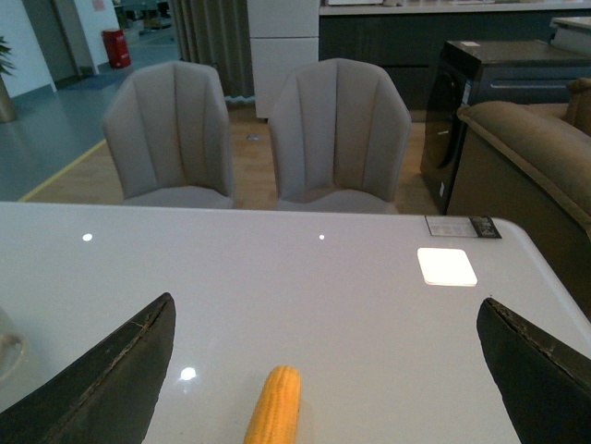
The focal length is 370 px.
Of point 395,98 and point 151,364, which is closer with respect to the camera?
point 151,364

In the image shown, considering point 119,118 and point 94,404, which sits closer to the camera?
point 94,404

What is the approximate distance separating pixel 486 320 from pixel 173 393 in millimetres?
439

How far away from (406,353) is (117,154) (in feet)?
3.872

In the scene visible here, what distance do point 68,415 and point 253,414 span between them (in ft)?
1.160

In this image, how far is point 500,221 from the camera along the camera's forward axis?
30.72 inches

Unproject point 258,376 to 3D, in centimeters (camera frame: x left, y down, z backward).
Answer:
(4.8, 18.9, -46.4)

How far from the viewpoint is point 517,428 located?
0.085 m

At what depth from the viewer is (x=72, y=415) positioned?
61 millimetres

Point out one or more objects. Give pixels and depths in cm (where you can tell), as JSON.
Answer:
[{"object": "corn", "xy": [273, 405], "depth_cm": 37.5}, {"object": "brown sofa", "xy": [531, 152]}]

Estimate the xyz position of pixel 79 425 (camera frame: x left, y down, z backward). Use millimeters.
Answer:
(37, 34, -62)

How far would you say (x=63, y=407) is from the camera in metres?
0.062

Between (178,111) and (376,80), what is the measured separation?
663 millimetres

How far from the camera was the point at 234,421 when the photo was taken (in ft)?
1.351

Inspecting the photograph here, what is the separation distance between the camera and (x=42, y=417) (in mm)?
60

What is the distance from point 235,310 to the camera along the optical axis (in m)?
0.569

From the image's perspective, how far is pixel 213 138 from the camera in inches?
49.41

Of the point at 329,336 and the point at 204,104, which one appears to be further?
the point at 204,104
